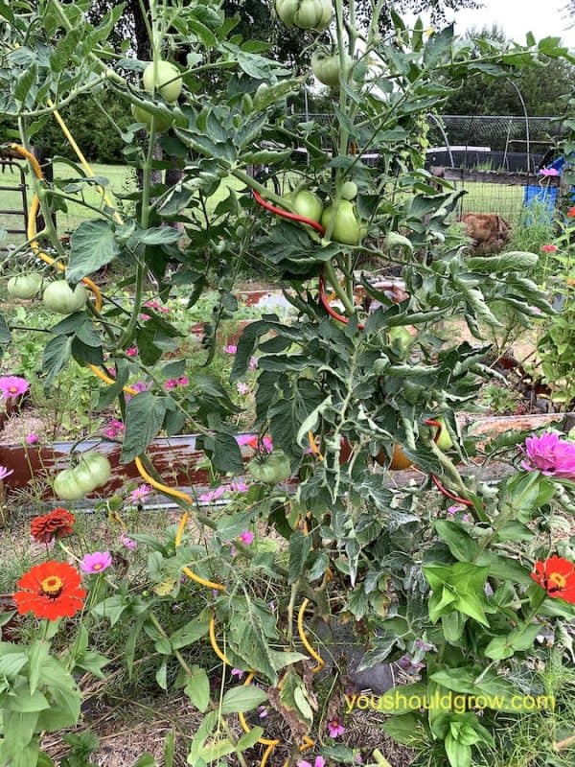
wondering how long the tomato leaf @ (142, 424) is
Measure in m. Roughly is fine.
approximately 0.09 meters

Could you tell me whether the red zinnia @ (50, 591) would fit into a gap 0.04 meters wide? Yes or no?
no

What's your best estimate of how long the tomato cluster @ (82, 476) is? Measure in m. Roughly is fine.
approximately 0.08 meters

